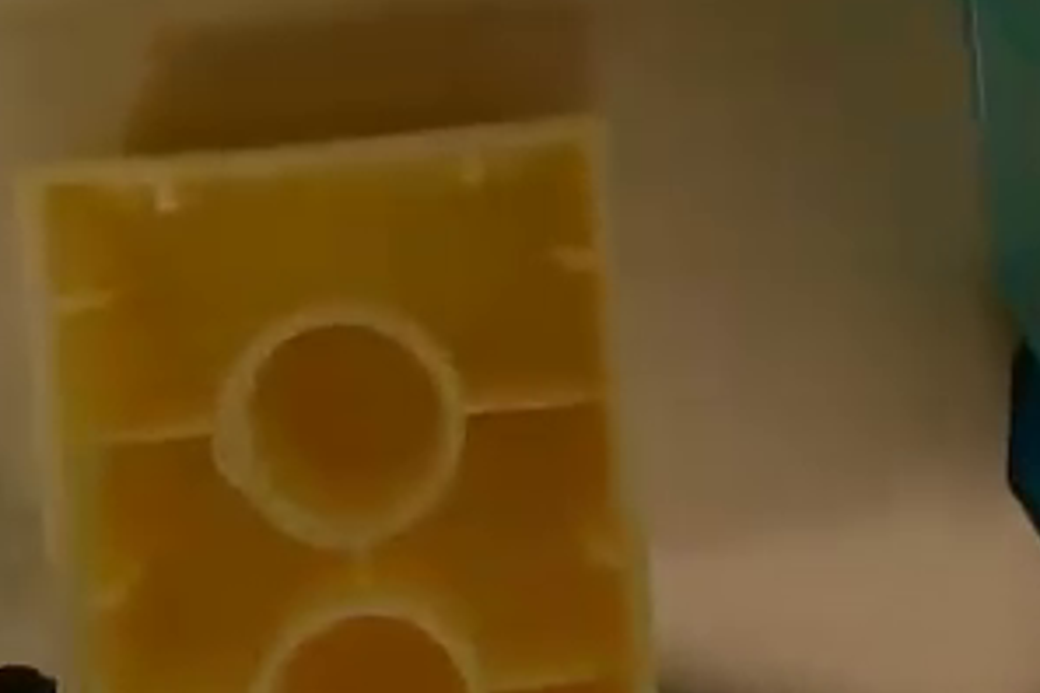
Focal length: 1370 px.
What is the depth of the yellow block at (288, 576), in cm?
7.7
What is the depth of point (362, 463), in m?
0.079
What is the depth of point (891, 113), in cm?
8.7
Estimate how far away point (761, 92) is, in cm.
8.5
